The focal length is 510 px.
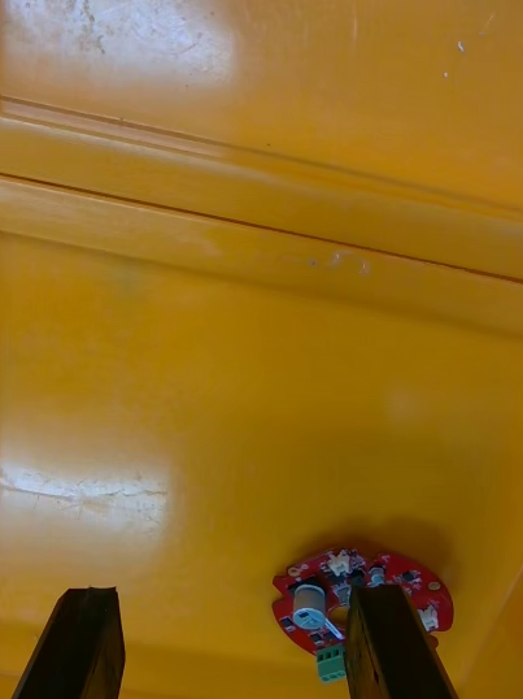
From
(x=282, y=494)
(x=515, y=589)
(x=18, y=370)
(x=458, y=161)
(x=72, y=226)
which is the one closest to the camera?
(x=72, y=226)

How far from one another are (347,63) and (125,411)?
168 millimetres

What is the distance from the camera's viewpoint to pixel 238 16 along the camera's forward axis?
0.18 m

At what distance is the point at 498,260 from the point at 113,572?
0.23m

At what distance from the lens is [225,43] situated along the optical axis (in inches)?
7.25

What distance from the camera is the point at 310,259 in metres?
0.14

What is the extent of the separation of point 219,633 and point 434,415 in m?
0.17

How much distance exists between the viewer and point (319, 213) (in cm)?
14.2

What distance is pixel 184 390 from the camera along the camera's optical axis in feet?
0.75

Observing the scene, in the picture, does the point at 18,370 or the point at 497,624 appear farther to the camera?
the point at 497,624

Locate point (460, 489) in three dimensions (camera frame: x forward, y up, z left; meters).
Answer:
(0.252, -0.068, -0.097)

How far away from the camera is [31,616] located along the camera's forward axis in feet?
0.90

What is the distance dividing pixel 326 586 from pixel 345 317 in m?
0.14

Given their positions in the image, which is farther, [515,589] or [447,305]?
[515,589]

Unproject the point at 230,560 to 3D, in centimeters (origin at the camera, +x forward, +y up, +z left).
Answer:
(26.3, -11.0, 1.6)

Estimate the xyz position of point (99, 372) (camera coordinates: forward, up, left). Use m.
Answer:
(0.224, -0.010, 0.072)

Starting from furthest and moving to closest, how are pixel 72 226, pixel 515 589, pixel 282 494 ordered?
pixel 515 589 → pixel 282 494 → pixel 72 226

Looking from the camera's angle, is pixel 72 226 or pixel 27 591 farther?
pixel 27 591

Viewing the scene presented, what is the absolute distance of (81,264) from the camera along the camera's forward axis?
0.682 ft

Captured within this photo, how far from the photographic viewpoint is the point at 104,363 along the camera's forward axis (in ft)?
0.73

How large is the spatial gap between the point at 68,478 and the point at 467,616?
228 millimetres

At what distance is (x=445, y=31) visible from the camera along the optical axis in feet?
0.61

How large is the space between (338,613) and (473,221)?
0.22m
